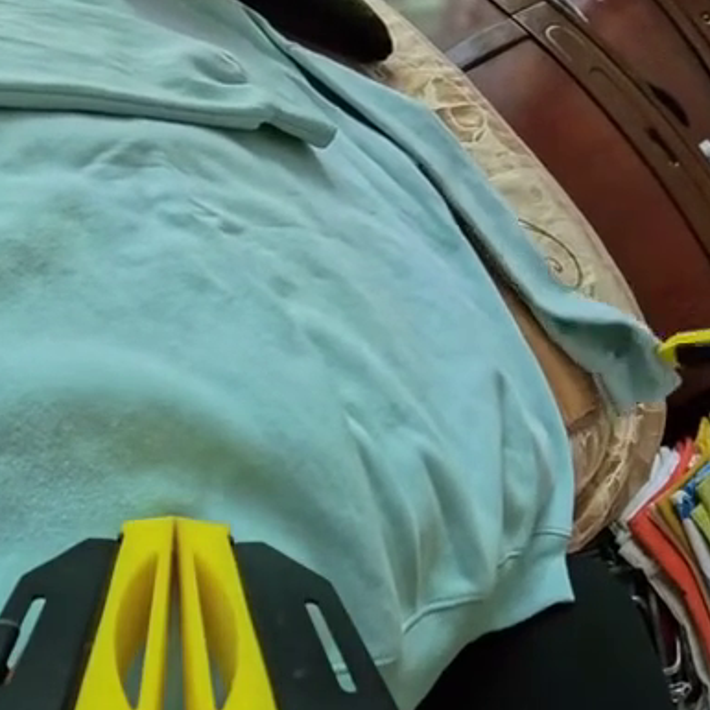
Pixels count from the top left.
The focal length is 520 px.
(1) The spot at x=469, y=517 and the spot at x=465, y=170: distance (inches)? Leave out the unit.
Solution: 18.9
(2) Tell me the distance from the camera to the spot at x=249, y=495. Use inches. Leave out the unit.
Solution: 8.0
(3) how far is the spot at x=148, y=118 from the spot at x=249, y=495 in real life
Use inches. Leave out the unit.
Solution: 11.1
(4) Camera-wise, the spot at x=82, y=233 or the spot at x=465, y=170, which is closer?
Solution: spot at x=82, y=233
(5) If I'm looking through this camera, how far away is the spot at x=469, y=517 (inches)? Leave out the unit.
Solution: 12.3
